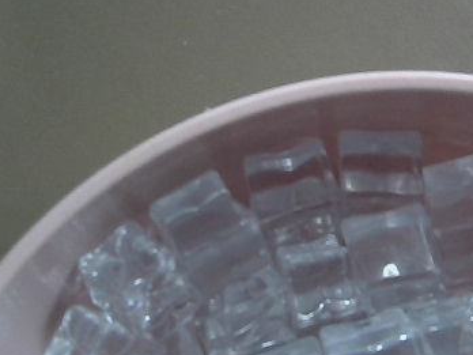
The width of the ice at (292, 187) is 1 inch.
